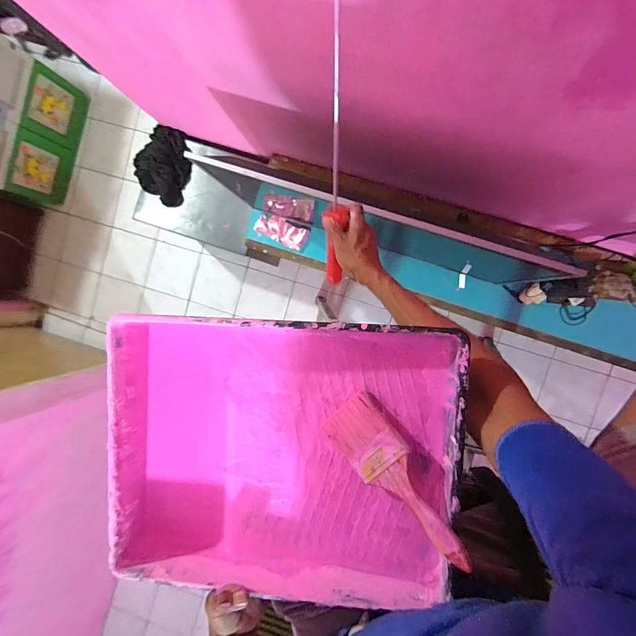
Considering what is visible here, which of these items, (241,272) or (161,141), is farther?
(241,272)

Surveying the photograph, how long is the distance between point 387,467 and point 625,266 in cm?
108.7

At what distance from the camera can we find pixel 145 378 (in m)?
0.439

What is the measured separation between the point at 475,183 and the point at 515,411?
108.6 cm

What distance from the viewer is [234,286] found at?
2486mm

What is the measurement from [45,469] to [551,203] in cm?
203.3

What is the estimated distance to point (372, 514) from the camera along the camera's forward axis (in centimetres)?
40.0

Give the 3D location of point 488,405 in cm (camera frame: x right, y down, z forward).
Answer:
(16.2, 8.3, 36.0)

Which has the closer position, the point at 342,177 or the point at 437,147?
the point at 437,147

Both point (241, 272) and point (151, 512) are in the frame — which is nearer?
point (151, 512)

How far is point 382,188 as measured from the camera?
4.514 feet

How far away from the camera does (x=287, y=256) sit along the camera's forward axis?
1624mm

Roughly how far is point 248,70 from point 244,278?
156.0cm

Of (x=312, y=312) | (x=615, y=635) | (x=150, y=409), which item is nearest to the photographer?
(x=615, y=635)

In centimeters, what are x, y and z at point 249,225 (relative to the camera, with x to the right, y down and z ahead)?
(-29.4, -39.8, 162.7)

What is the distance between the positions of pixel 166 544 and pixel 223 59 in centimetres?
108.3

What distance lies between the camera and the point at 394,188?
1.371 m

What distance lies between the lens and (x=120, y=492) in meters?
0.400

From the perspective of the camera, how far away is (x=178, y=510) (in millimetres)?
446

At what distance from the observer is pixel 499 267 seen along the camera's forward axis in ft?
4.613

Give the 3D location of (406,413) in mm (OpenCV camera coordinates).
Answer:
(91, 98, 387)

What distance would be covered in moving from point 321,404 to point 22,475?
1.495 meters

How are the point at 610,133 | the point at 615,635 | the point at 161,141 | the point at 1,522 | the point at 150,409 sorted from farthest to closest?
the point at 161,141 > the point at 1,522 > the point at 610,133 > the point at 150,409 > the point at 615,635
